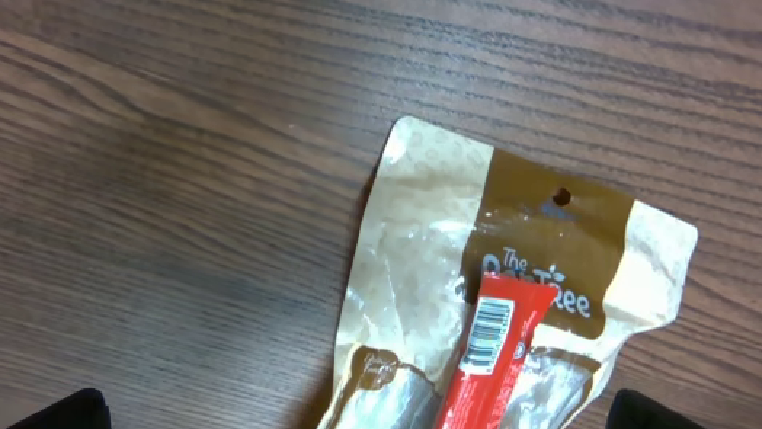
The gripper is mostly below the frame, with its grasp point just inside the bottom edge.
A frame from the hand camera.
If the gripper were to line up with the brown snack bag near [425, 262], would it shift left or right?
Right.

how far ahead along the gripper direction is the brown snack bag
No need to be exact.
109 mm.

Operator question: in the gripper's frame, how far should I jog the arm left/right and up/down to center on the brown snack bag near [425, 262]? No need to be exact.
Right by 32 mm and down by 22 mm.

